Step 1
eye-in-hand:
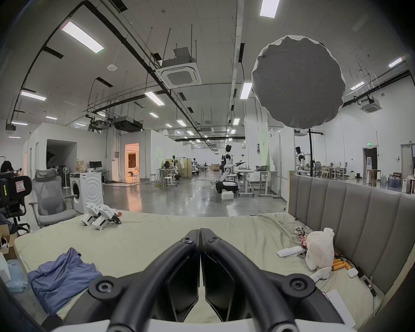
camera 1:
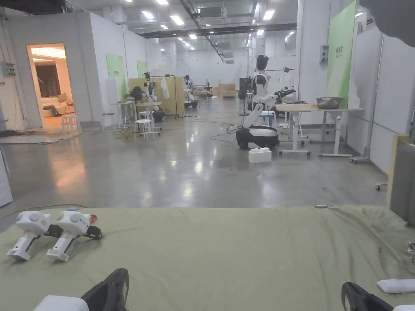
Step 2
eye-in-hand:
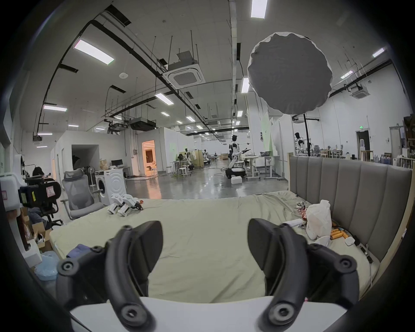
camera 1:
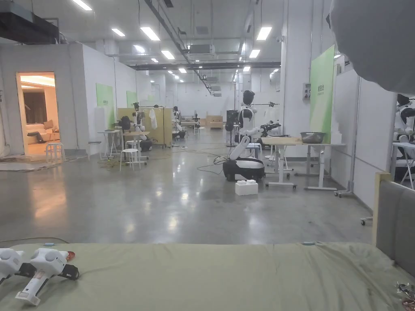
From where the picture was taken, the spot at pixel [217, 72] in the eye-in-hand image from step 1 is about 17 ft away.
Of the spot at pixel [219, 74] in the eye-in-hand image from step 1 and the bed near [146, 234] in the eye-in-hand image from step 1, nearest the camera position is the bed near [146, 234] in the eye-in-hand image from step 1.
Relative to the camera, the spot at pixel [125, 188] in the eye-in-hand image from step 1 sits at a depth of 17 ft.
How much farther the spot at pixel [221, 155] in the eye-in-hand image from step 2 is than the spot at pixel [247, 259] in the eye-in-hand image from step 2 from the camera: 23 ft.
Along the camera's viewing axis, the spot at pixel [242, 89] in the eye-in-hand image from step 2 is 13 ft out.
